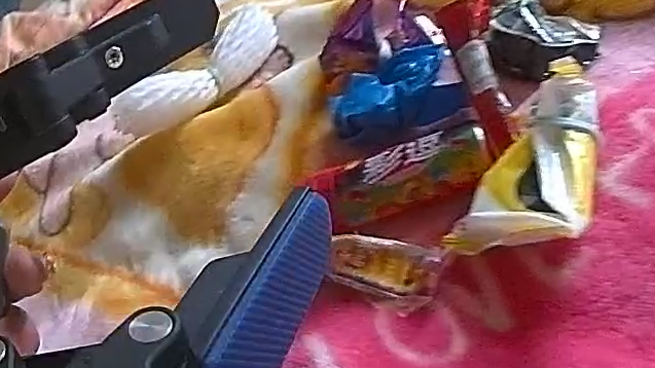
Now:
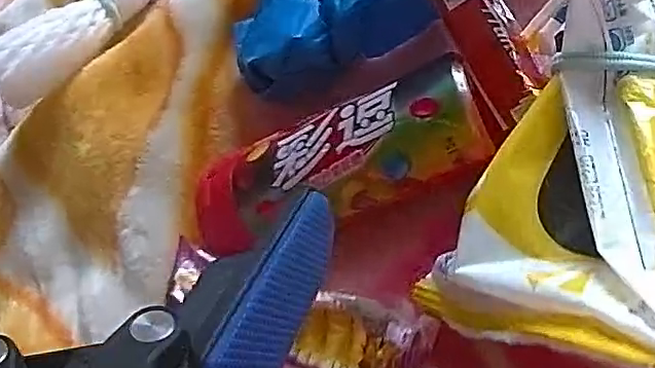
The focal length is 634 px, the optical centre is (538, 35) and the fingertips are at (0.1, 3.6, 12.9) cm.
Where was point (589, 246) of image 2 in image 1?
[541, 206]
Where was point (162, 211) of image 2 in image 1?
[266, 207]
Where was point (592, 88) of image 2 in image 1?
[548, 135]
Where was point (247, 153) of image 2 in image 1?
[342, 167]
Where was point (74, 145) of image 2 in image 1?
[185, 167]
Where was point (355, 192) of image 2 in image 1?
[412, 187]
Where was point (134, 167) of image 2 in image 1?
[241, 181]
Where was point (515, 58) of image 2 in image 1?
[509, 124]
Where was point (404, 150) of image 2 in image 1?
[445, 165]
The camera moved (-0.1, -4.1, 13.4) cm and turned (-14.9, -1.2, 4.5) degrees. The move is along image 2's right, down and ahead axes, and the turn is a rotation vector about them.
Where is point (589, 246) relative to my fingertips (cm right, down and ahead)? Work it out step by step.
Same point in image 1: (541, 206)
Lens distortion: small
Corrected for the turn = (541, 206) rotated by (14.9, 1.2, -4.5) degrees = (561, 36)
Shift in y = 36 - 246 = -210 px
Pixels from centre = 36 - 35 = 1 px
Depth = (focal length * move down - pixels from centre * move ahead) / shift = (634 * (-4.1) - 1 * 13.4) / (-210) = (-2599.4 - 13.4) / (-210) = -2612.8 / (-210) = 12.4 cm
Right of the camera: about 1.1 cm
Down from the camera: about 4.3 cm
Offset = (right, down, depth) - fingertips = (1.1, 4.3, 12.4) - (0.1, 3.6, 12.9) = (1.0, 0.7, -0.5) cm
Is that point where the fingertips would close? yes
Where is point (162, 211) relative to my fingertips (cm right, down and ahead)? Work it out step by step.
Same point in image 1: (266, 207)
Lens distortion: noticeable, but triangulation still works here
Corrected for the turn = (266, 207) rotated by (14.9, 1.2, -4.5) degrees = (299, 57)
Shift in y = 57 - 211 = -154 px
Pixels from centre = 57 - 35 = 22 px
Depth = (focal length * move down - pixels from centre * move ahead) / shift = (634 * (-4.1) - 22 * 13.4) / (-154) = (-2599.4 - 294.8) / (-154) = -2894.2 / (-154) = 18.8 cm
Right of the camera: about -13.2 cm
Down from the camera: about 6.2 cm
Offset = (right, down, depth) - fingertips = (-13.2, 6.2, 18.8) - (0.1, 3.6, 12.9) = (-13.3, 2.6, 5.9) cm
Is that point where the fingertips would close? no
